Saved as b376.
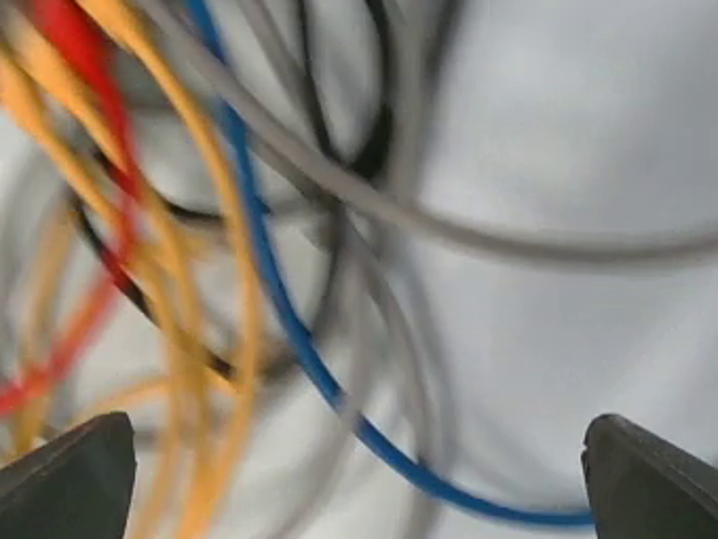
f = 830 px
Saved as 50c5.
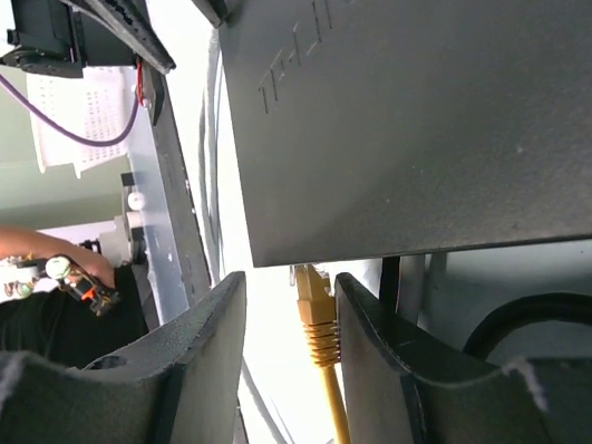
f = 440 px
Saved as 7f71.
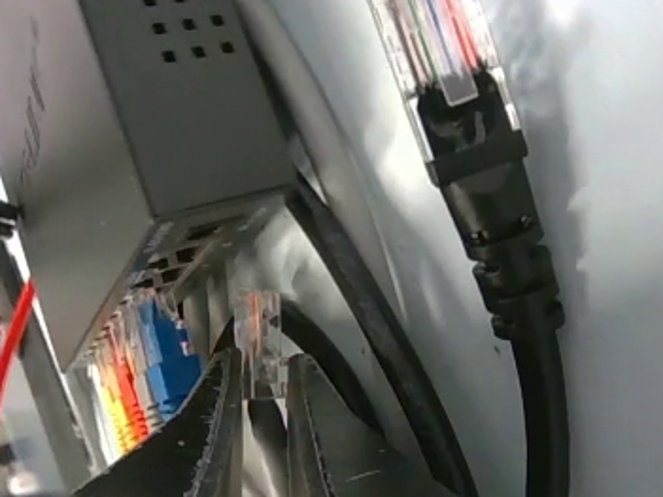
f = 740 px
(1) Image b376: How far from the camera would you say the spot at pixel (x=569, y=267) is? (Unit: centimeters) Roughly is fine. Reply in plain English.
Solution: I'd say 23 cm.
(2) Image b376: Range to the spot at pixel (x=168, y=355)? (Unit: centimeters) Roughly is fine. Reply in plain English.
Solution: 29 cm or so.
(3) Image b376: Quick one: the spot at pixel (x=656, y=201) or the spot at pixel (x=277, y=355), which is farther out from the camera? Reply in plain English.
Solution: The spot at pixel (x=277, y=355), by depth.
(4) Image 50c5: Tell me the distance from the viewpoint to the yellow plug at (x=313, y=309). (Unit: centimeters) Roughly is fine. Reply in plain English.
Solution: It's 14 cm away.
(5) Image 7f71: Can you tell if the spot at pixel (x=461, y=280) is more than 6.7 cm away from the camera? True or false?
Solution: true
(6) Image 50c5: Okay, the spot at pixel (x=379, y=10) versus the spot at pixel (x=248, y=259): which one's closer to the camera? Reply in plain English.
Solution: The closer one is the spot at pixel (x=379, y=10).
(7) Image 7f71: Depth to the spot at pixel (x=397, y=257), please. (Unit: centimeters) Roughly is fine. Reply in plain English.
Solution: Approximately 12 cm.
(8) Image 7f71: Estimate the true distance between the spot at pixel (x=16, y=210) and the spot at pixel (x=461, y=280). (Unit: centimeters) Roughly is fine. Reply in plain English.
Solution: Around 17 cm, point to point.
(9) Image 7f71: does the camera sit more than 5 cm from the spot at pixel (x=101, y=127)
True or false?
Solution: true
